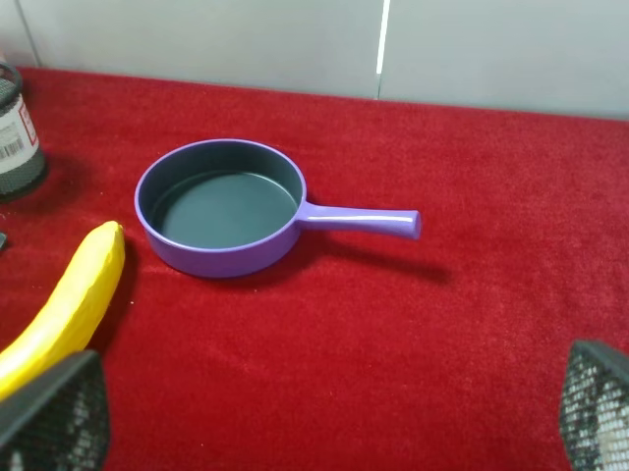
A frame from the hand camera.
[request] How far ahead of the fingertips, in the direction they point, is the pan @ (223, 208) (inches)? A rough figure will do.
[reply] 16 inches.
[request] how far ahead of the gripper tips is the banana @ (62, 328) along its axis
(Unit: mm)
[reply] 264 millimetres.
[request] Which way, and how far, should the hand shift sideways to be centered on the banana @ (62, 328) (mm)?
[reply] Left by 169 millimetres.
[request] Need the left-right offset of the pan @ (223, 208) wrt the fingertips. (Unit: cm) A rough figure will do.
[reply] Left by 7 centimetres.
